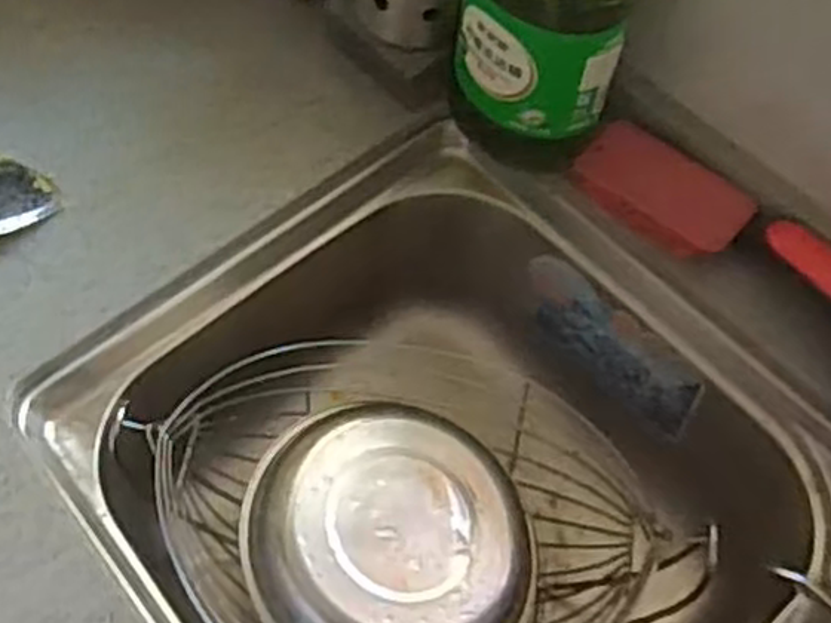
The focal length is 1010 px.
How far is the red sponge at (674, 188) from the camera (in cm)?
69.4
